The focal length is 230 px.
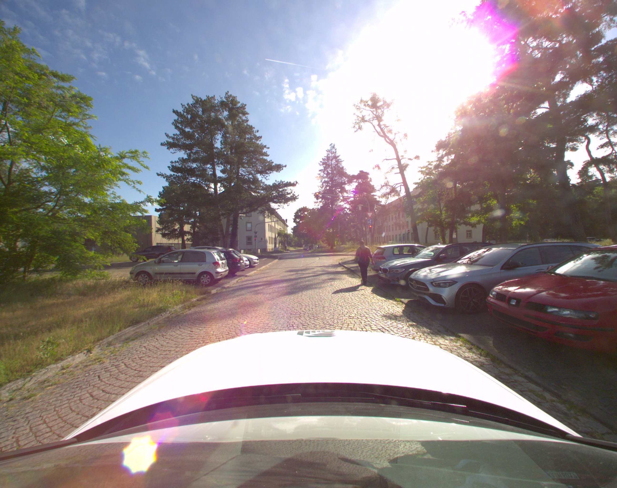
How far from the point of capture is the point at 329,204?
169 ft

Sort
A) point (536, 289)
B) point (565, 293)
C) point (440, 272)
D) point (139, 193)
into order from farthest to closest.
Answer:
point (139, 193)
point (440, 272)
point (536, 289)
point (565, 293)

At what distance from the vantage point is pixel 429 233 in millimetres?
59262

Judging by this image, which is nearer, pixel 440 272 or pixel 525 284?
pixel 525 284

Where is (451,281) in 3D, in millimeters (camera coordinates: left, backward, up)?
(-3056, -5093, -847)

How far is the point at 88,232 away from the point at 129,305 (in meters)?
7.09

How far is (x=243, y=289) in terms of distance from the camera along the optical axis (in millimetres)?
8423

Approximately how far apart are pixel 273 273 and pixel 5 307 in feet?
30.2

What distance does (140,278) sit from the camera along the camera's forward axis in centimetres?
756

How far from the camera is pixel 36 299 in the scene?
6.58 m

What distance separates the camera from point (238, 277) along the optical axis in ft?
39.5

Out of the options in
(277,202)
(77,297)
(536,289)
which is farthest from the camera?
(277,202)

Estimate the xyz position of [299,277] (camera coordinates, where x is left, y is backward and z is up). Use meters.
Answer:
(0.64, -10.93, -1.62)

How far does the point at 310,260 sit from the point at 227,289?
14.9 metres

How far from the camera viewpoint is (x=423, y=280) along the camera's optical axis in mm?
5477

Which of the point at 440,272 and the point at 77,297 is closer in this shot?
the point at 440,272

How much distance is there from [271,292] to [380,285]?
4025 millimetres

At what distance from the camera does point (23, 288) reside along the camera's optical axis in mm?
7197

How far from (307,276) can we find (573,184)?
13.5m

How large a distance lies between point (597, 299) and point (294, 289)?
6.54 m

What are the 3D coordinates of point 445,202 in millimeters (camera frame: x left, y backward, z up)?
(-6623, -11526, 1985)

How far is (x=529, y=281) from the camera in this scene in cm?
378

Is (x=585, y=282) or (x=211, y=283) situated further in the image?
(x=211, y=283)
